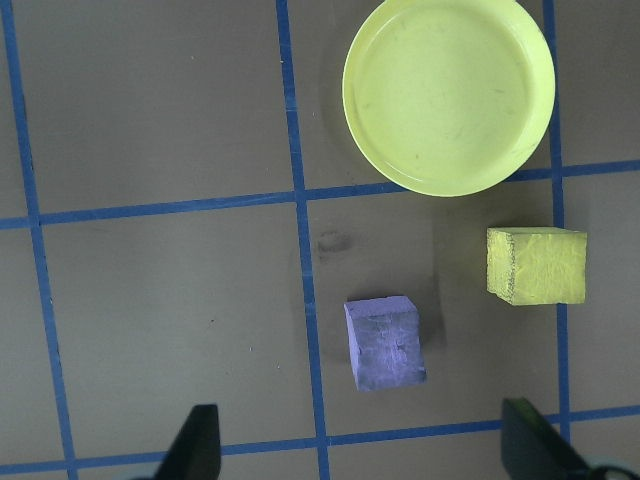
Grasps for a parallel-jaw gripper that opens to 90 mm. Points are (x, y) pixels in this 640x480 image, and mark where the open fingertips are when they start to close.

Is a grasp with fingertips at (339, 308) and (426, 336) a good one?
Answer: Yes

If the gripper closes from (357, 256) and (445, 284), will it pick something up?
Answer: No

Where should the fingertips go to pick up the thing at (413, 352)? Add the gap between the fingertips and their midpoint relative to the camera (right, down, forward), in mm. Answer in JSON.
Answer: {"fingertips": [[340, 344], [426, 334]], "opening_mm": 77, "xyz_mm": [52, 88, 409]}

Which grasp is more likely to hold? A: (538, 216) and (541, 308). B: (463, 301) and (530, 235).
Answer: A

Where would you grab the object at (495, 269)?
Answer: [[517, 217], [554, 307]]

